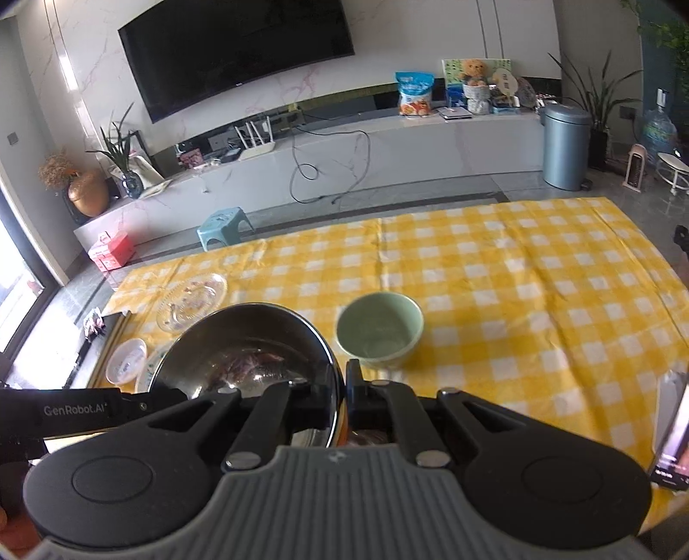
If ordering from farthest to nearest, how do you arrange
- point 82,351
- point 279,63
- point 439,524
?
point 279,63
point 82,351
point 439,524

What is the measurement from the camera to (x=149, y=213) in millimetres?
1697

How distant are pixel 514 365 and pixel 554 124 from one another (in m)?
1.359

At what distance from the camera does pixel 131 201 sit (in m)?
1.673

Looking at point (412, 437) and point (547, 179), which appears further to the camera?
point (547, 179)

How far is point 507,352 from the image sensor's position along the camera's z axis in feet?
1.086

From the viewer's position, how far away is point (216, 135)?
5.361 feet

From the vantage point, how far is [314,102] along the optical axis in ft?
4.978

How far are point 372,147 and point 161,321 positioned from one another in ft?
4.104

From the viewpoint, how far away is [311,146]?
143.2 cm

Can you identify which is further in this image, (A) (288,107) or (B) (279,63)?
(A) (288,107)

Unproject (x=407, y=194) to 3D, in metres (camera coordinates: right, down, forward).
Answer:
(0.319, -0.449, 1.453)

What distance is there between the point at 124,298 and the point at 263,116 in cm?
133.8

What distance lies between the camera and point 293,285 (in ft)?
1.663

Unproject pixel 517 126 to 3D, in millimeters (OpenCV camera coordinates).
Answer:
(872, -805, 1256)

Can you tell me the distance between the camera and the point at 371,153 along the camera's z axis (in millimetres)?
1438

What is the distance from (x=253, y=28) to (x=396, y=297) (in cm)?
156.1

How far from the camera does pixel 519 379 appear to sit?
0.990 feet

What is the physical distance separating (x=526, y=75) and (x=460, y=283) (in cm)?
164.7

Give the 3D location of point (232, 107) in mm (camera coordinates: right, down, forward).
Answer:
(-592, -1011, 1516)

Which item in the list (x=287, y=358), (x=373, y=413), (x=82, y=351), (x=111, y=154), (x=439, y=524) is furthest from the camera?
(x=111, y=154)

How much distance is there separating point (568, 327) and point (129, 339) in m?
0.674

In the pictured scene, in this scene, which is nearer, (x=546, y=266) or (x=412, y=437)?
(x=412, y=437)
